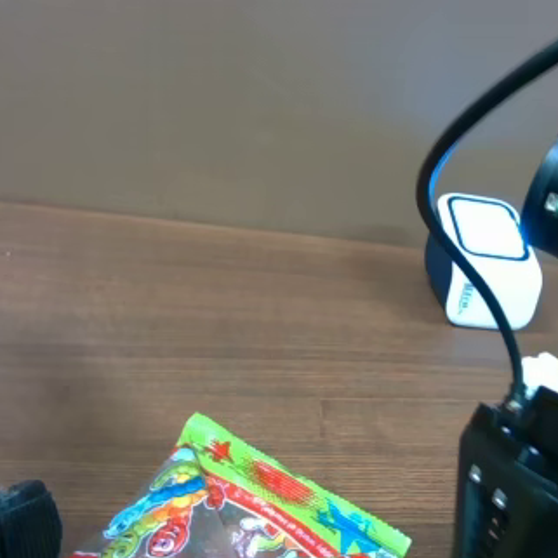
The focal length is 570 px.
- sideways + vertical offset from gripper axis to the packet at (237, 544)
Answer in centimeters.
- left by 5.2 centimeters and down by 14.2 centimeters
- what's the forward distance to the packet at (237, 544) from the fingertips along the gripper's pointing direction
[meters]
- about 0.117 meters
